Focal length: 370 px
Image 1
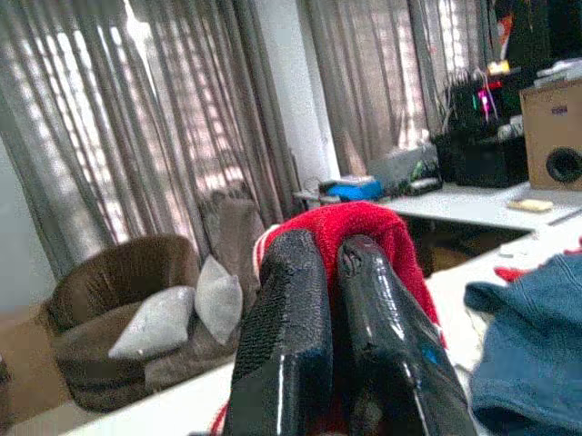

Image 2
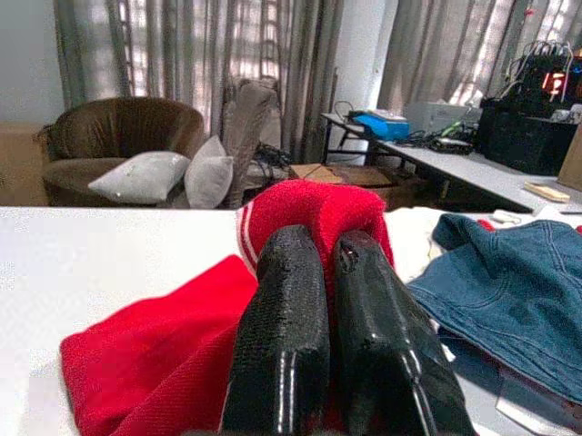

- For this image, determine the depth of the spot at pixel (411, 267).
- 0.521 metres from the camera.
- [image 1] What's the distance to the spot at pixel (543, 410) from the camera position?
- Maybe 0.374 metres.
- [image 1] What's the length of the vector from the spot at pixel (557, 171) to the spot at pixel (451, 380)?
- approx 1.332 metres
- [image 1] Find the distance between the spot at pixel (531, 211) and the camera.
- Roughly 1.029 metres.
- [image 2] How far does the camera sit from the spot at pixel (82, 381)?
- Looks like 0.284 metres.
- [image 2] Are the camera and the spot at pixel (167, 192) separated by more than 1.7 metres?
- No.
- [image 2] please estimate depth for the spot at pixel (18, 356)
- 0.325 metres from the camera.
